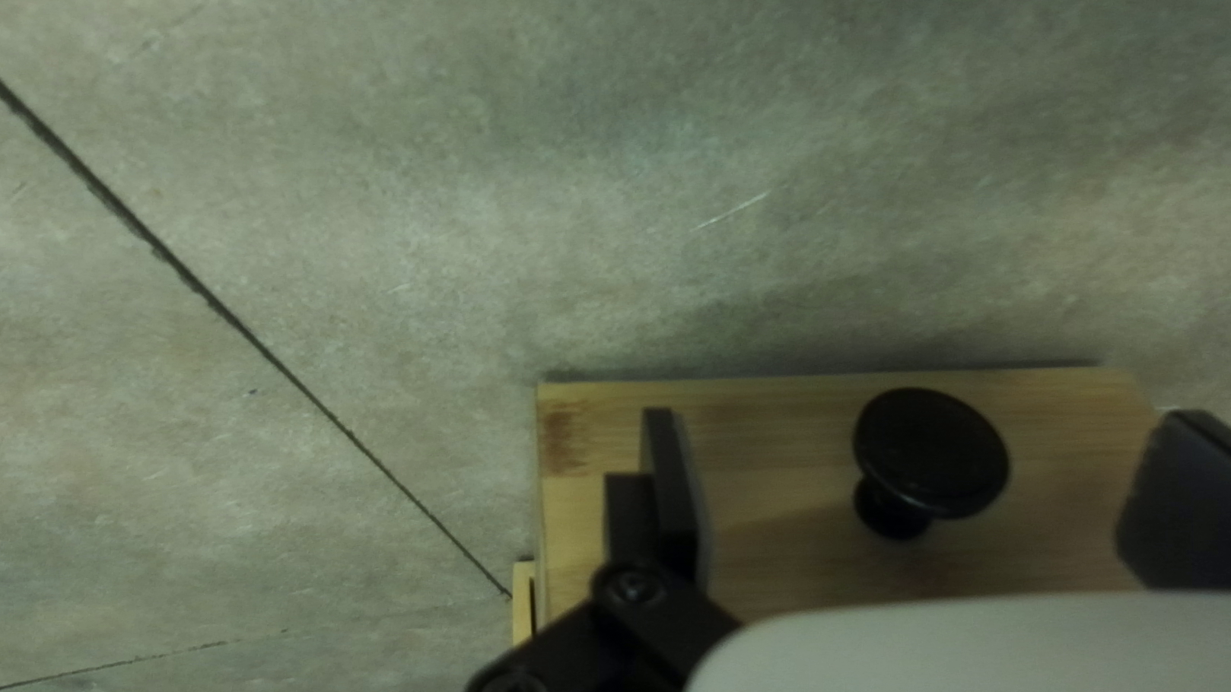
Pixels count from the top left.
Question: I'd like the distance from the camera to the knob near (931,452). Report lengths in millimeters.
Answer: Looks like 162mm.

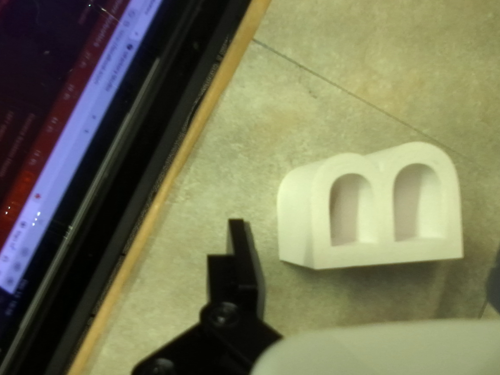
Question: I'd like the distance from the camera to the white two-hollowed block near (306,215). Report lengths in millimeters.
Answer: Looks like 177mm.

